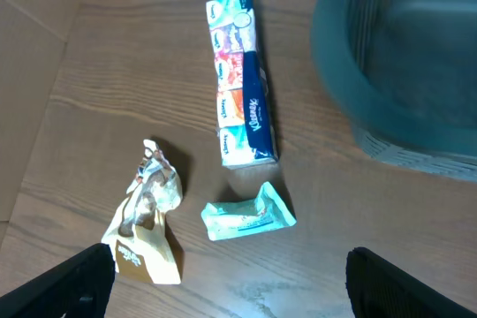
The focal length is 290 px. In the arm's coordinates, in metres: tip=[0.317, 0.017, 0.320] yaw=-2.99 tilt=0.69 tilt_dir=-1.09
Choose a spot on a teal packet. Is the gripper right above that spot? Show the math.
Teal packet: at (258, 215)
Where the gripper would land: (289, 226)
Gap right in the picture: about -0.037 m
Gap up in the picture: about 0.015 m
Picture right, in the arm's axes = (cos(yaw), sin(yaw)) = (cos(-2.99), sin(-2.99)) = (-0.989, -0.151)
Picture up, in the arm's axes = (-sin(yaw), cos(yaw)) = (0.151, -0.989)
Move = gap right * picture right + gap up * picture up = -0.037 * (-0.989, -0.151) + 0.015 * (0.151, -0.989) = (0.039, -0.009) m
Target = tip + move = (0.317, 0.017) + (0.039, -0.009) = (0.356, 0.008) m
Distance to move = sqrt(0.039^2 + (-0.009)^2) = 0.040 m
Lined up (within 0.02 m)? 0.040 >= 0.02, so no
